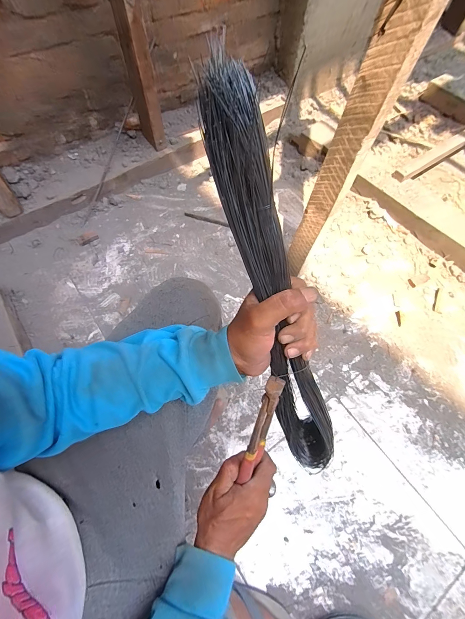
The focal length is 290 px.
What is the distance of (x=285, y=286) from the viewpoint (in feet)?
0.895

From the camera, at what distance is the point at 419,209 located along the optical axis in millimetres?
916

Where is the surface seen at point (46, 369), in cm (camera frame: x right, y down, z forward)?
(-19.6, 6.3, 31.0)

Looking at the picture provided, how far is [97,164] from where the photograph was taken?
983 millimetres

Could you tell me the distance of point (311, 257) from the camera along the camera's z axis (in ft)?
3.019

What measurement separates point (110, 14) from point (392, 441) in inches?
51.88

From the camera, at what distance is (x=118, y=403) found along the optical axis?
0.308 metres

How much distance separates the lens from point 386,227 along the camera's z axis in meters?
0.965

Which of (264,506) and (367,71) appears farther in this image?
(367,71)

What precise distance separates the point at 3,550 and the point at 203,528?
19.2cm

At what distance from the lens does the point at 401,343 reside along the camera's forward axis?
794 mm

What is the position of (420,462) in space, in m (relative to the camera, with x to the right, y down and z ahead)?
(0.422, 0.344, 0.662)

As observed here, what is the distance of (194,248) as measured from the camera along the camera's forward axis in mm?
933

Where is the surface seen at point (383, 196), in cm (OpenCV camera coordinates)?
(49.6, -37.2, 96.6)

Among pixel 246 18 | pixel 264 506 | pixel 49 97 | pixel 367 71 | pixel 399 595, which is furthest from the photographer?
pixel 246 18

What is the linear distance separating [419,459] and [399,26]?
78.3cm

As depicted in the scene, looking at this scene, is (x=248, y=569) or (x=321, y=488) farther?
(x=321, y=488)

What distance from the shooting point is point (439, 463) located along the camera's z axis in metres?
0.662

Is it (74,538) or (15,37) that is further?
(15,37)

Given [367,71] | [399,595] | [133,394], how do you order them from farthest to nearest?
[399,595] > [367,71] > [133,394]

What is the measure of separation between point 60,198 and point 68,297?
1.075 ft

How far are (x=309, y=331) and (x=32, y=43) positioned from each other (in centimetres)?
103.7

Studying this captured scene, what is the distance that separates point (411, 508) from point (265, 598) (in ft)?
1.137
